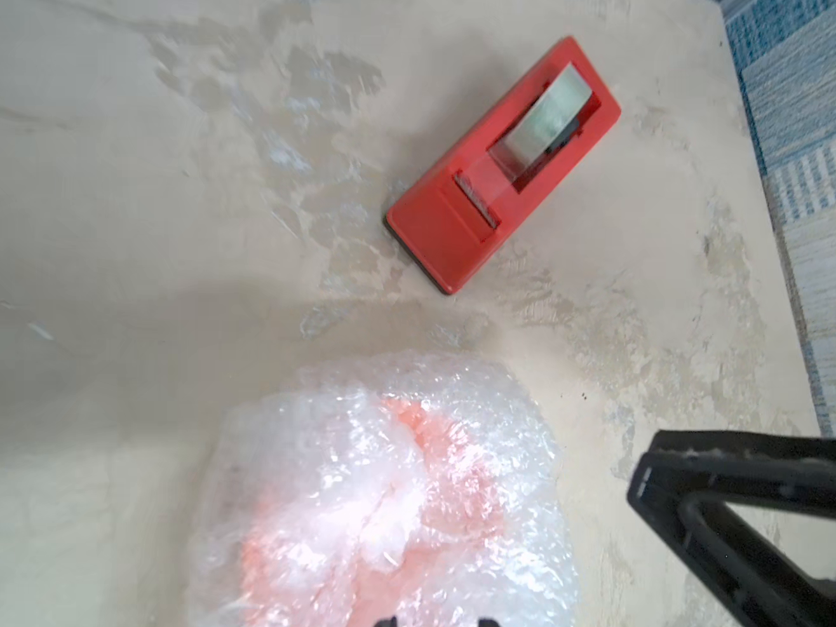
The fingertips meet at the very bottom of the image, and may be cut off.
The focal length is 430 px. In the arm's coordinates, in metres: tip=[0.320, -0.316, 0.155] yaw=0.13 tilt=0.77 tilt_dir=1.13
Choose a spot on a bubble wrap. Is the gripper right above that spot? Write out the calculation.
Bubble wrap: pixel (485, 536)
Spot straight below the gripper: (348, 536)
Offset right in the image ~ 0.060 m
Offset up in the image ~ -0.005 m
Image right, in the arm's axes = (cos(yaw), sin(yaw)) = (cos(0.13), sin(0.13)) = (0.992, 0.130)
Image up, in the arm's axes = (-sin(yaw), cos(yaw)) = (-0.130, 0.992)
Move = offset right * image right + offset up * image up = 0.060 * (0.992, 0.130) + (-0.005) * (-0.130, 0.992) = (0.060, 0.003) m
New position = tip + move = (0.320, -0.316) + (0.060, 0.003) = (0.380, -0.313) m
Length of the move = sqrt(0.060**2 + 0.003**2) = 0.060 m
Lined up (within 0.02 m)? 0.060 >= 0.02, so no
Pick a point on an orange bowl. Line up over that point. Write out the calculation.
Orange bowl: pixel (423, 427)
Spot straight below the gripper: (348, 536)
Offset right in the image ~ 0.031 m
Offset up in the image ~ 0.039 m
Image right, in the arm's axes = (cos(yaw), sin(yaw)) = (cos(0.13), sin(0.13)) = (0.992, 0.130)
Image up, in the arm's axes = (-sin(yaw), cos(yaw)) = (-0.130, 0.992)
Move = offset right * image right + offset up * image up = 0.031 * (0.992, 0.130) + 0.039 * (-0.130, 0.992) = (0.026, 0.043) m
New position = tip + move = (0.320, -0.316) + (0.026, 0.043) = (0.346, -0.273) m
Length of the move = sqrt(0.026**2 + 0.043**2) = 0.050 m
Lined up already (within 0.02 m)? 0.050 >= 0.02, so no
